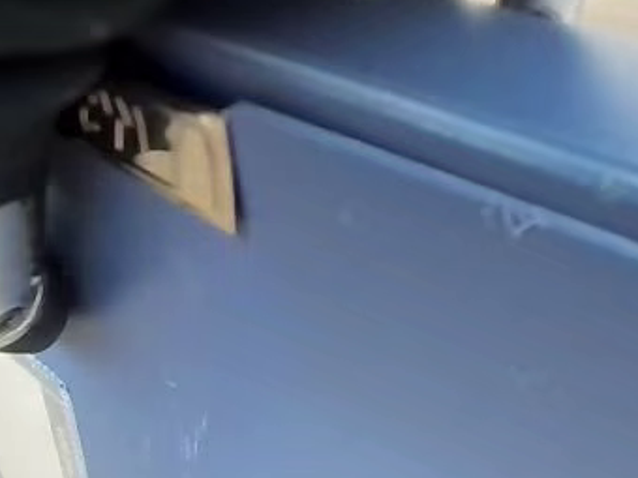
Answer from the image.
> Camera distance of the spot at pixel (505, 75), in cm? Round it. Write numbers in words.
Seven centimetres
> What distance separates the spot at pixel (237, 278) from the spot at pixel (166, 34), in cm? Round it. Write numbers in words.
Three centimetres
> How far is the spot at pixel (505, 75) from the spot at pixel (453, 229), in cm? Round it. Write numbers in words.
Two centimetres
